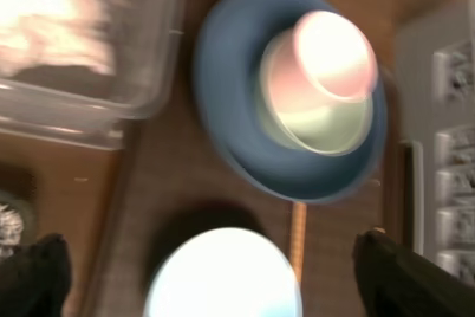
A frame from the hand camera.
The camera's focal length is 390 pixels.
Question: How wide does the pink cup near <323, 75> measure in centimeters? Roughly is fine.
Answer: Something like 9 cm.

